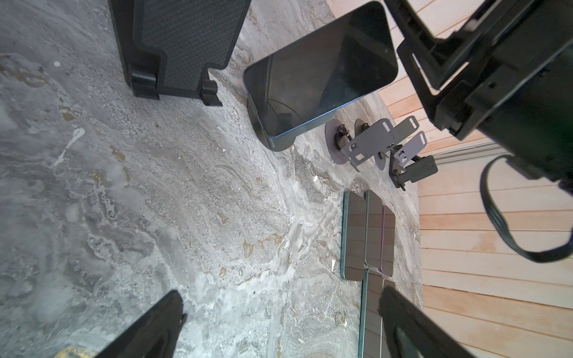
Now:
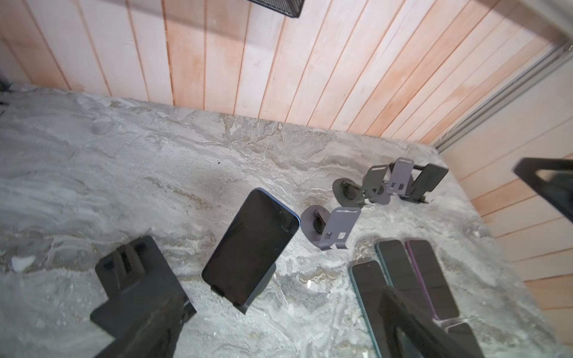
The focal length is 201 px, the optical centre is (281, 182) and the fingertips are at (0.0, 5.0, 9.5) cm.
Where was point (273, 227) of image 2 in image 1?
[366, 63]
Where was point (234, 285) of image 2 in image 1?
[281, 105]
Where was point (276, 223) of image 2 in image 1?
[372, 60]
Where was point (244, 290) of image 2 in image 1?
[281, 124]
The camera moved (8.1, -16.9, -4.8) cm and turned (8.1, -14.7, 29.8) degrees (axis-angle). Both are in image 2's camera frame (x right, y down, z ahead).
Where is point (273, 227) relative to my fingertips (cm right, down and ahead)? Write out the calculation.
Same point in image 1: (366, 63)
Lens distortion: small
Without the rotation = (366, 63) rotated by (-8.1, 14.7, -29.8) degrees = (352, 49)
Shift in y = 49 − 227 = -178 px
Pixels from centre = 49 − 182 = -133 px
Depth = (focal length × move down − pixels from centre × move ahead) / shift = (201 × (-16.9) − (-133) × (-4.8)) / (-178) = (-3396.9 − 638.4) / (-178) = -4035.3 / (-178) = 22.7 cm
Right of the camera ≈ -0.9 cm
Down from the camera ≈ 4.7 cm
From the fingertips = (right, down, depth) − fingertips = (-0.9, 4.7, 22.7) − (0.0, 5.0, 9.5) = (-0.9, -0.3, 13.2) cm
Between the fingers? no
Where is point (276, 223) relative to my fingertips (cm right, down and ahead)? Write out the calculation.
Same point in image 1: (372, 60)
Lens distortion: small
Without the rotation = (372, 60) rotated by (-8.1, 14.7, -29.8) degrees = (356, 43)
Shift in y = 43 − 223 = -180 px
Pixels from centre = 43 − 182 = -139 px
Depth = (focal length × move down − pixels from centre × move ahead) / shift = (201 × (-16.9) − (-139) × (-4.8)) / (-180) = (-3396.9 − 667.2) / (-180) = -4064.1 / (-180) = 22.6 cm
Right of the camera ≈ -0.6 cm
Down from the camera ≈ 4.3 cm
From the fingertips = (right, down, depth) − fingertips = (-0.6, 4.3, 22.6) − (0.0, 5.0, 9.5) = (-0.6, -0.7, 13.1) cm
Between the fingers? no
